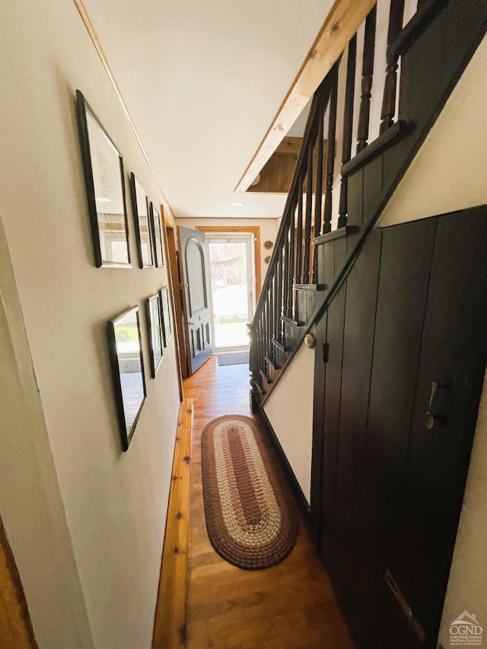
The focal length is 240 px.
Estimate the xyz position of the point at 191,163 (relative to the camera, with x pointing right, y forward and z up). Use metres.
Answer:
(-0.39, 1.80, 1.20)

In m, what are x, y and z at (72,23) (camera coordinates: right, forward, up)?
(-0.47, 0.67, 0.83)

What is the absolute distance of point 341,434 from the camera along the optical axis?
1.01 m

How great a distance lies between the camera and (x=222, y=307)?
4.46m

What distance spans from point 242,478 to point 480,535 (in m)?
1.56

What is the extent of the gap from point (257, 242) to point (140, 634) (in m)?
4.18

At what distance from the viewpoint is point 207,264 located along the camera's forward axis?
4.16 meters

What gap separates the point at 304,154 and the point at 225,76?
471 millimetres

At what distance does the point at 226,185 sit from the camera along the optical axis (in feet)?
7.64

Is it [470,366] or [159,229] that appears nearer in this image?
[470,366]

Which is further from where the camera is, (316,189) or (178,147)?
(178,147)

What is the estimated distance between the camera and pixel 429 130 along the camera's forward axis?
607mm

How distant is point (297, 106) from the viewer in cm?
119

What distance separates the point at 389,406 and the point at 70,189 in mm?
1054

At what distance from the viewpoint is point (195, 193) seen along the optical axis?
2.57m

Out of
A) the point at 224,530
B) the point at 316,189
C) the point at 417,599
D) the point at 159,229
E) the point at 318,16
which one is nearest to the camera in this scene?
the point at 417,599

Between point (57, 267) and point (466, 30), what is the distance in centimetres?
99

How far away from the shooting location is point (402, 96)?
0.67 meters

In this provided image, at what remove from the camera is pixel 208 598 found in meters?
1.18

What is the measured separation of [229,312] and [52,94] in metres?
3.99

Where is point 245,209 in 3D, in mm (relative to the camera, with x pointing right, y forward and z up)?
(27, 3402, 1616)

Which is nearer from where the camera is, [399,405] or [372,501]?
[399,405]

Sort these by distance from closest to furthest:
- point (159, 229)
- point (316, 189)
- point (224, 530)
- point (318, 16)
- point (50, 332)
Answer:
point (50, 332), point (318, 16), point (316, 189), point (224, 530), point (159, 229)
